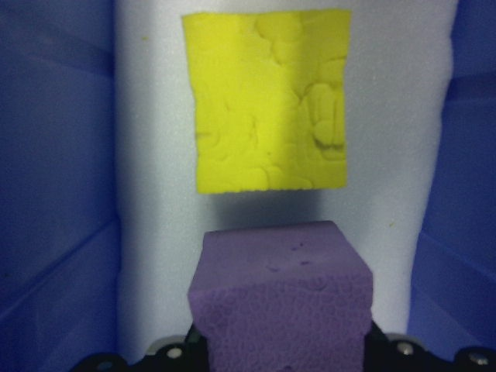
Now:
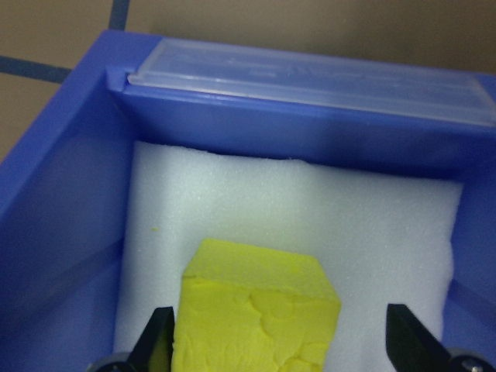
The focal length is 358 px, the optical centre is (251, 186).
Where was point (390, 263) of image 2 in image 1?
[390, 64]
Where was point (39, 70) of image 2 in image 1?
out of view
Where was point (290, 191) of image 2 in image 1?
out of view
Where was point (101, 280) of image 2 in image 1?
[95, 84]
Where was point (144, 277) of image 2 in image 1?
[139, 93]
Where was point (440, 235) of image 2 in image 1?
[440, 31]
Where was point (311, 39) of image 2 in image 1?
out of view
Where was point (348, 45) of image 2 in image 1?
out of view
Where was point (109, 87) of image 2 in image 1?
out of view
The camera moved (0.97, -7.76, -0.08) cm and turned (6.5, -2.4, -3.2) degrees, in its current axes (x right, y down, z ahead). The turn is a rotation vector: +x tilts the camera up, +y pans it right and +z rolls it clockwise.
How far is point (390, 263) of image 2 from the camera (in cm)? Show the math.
Match in image 1: (390, 64)
Lens distortion: small
Without the rotation = (390, 64) rotated by (-6.5, 2.4, 3.2) degrees = (408, 114)
Shift in y = 114 - 263 = -149 px
Pixels from centre = 114 - 186 = -72 px
Depth = (focal length * move down - pixels from centre * move ahead) / shift = (358 * (-7.76) - (-72) * (-0.08)) / (-149) = (-2778.08 - 5.76) / (-149) = -2783.84 / (-149) = 18.7 cm
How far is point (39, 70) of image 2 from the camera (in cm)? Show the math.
Match in image 1: out of view, so can't triangulate
Depth: about 21.5 cm
